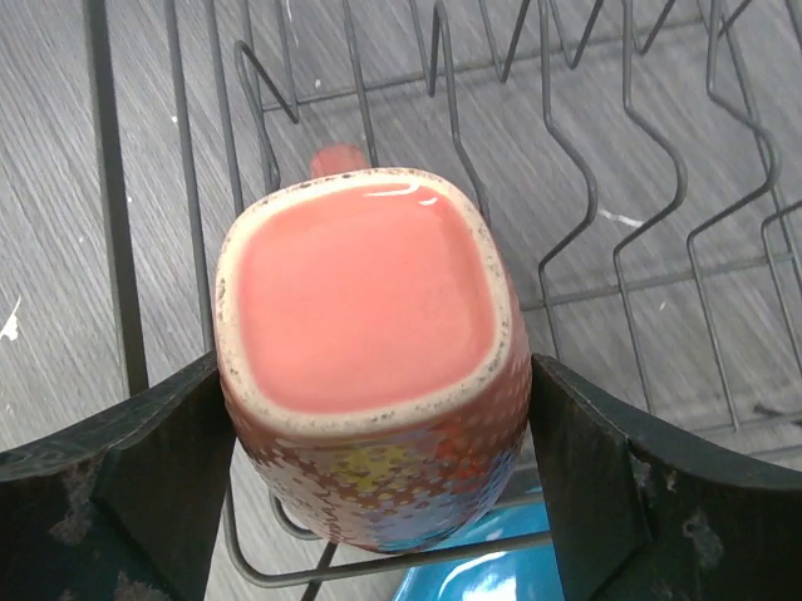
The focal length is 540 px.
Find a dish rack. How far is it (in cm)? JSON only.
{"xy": [571, 40], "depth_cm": 26.1}
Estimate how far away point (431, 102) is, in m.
0.260
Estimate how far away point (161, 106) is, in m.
0.269
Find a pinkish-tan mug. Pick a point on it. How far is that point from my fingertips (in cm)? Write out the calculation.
Where the fingertips would meet: pixel (384, 364), depth ~ 14.9 cm
Pinkish-tan mug: pixel (372, 344), depth ~ 8.6 cm
Ahead = object depth - fingertip depth = 8.6 - 14.9 = -6.3 cm
Right of the fingertips ~ -0.1 cm
Down from the fingertips ~ -1.0 cm
Straight-line distance = sqrt(ahead**2 + right**2 + down**2) = sqrt((-6.3)**2 + (-0.1)**2 + (-1.0)**2) = 6.4 cm
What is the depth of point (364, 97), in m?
0.261
